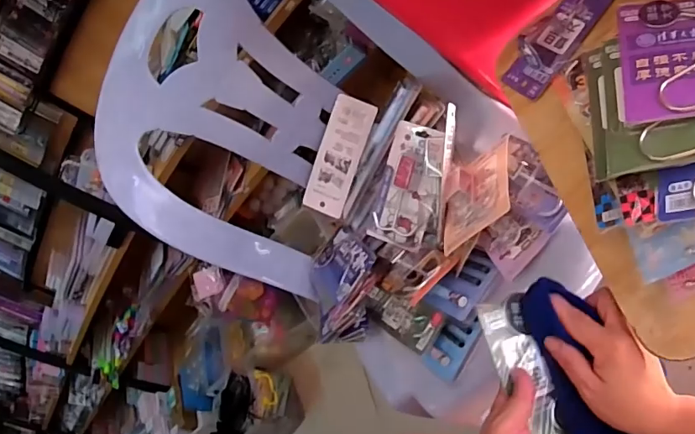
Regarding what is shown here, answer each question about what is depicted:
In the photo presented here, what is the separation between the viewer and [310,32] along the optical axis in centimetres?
107.3

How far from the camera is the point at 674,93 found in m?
0.300

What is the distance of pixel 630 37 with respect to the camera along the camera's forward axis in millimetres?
344

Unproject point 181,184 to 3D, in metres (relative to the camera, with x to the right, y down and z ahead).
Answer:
(-0.531, -0.086, 1.572)

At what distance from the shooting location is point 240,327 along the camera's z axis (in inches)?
69.58

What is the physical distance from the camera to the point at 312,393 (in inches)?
59.57

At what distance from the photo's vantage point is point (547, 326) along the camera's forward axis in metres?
0.377

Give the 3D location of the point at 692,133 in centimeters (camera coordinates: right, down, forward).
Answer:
(22.9, -5.4, 28.8)

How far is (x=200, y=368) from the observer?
1820mm

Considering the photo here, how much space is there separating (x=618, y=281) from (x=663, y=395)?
97 mm

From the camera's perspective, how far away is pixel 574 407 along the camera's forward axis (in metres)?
0.363

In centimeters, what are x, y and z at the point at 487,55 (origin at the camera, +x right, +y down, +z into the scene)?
(15.9, -19.0, 57.0)

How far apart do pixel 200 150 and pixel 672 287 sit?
1.321 meters

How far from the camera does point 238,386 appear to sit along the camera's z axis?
152.4 centimetres
